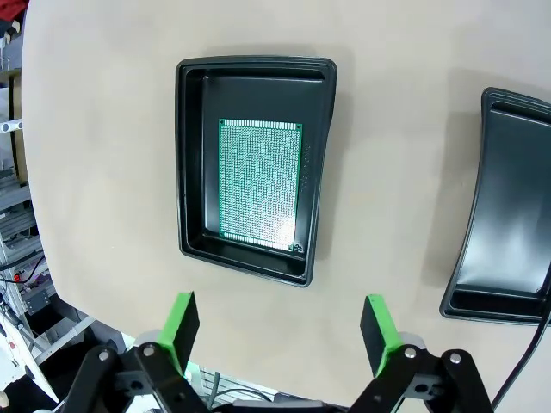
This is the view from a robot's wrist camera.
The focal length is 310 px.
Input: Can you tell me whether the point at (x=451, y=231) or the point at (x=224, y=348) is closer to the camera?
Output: the point at (x=451, y=231)
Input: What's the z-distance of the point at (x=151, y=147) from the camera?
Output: 31.2 cm
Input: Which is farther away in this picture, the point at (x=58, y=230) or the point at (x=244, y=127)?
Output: the point at (x=58, y=230)
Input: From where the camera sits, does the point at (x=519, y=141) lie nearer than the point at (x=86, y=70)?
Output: yes
